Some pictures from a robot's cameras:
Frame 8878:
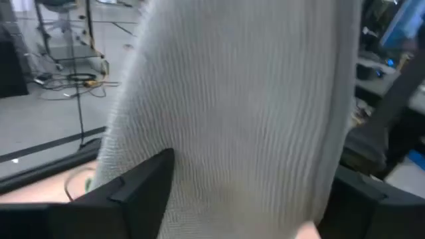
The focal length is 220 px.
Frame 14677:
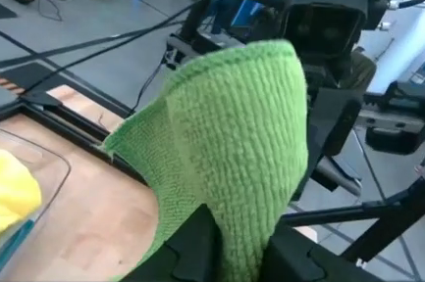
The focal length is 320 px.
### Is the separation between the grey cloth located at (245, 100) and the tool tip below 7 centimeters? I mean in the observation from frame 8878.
yes

